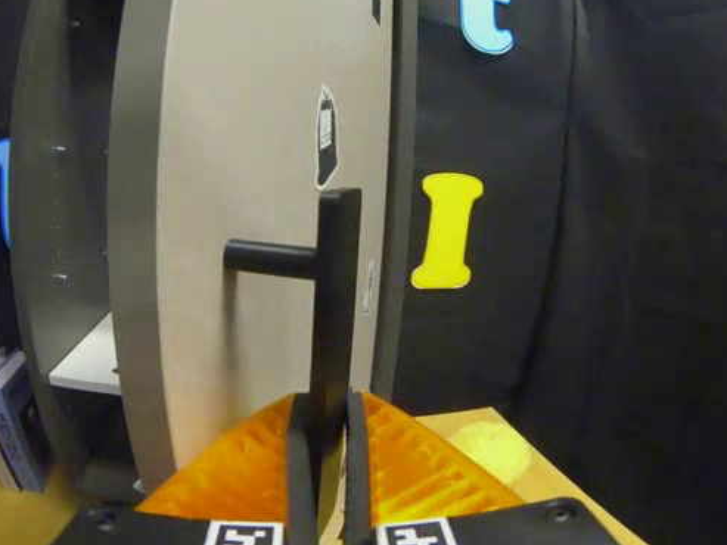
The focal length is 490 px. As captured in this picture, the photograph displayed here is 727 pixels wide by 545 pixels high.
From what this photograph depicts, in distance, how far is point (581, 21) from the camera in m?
0.976

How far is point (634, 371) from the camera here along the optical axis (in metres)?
0.934

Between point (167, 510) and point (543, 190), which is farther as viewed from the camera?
point (543, 190)

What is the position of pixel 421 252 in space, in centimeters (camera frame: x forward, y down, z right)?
(103.2, -4.7, 12.6)

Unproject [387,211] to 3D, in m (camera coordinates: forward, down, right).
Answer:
(0.398, -0.058, 0.020)

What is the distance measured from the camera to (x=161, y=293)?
99 millimetres

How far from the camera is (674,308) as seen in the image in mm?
846

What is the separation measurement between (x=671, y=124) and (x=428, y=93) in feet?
1.800

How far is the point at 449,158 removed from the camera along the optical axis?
988 mm

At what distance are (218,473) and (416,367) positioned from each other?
1054 mm

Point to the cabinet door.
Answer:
[248, 127]

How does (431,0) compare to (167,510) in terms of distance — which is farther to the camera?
(431,0)

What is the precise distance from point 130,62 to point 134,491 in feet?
1.812

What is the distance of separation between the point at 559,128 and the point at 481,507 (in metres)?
1.163

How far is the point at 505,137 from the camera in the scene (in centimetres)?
101.5

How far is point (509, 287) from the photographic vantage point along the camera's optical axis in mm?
1131

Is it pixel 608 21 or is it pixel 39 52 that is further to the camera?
pixel 608 21

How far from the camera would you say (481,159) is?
1.013 m
